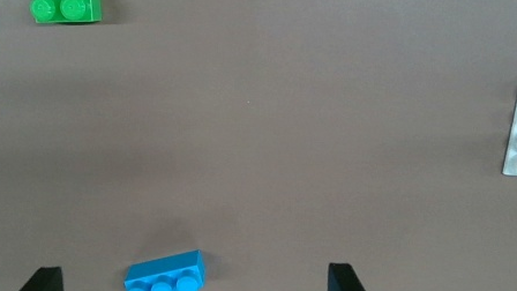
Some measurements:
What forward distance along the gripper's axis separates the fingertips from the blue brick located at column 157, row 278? 0.372 m
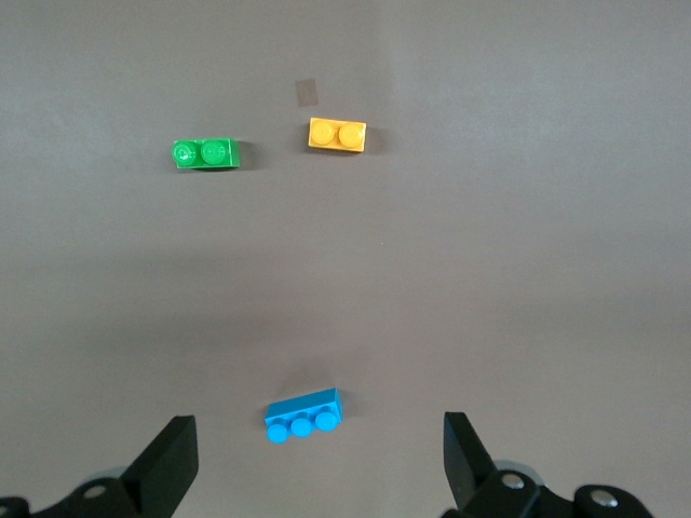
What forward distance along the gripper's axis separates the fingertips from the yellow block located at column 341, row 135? 0.312 m
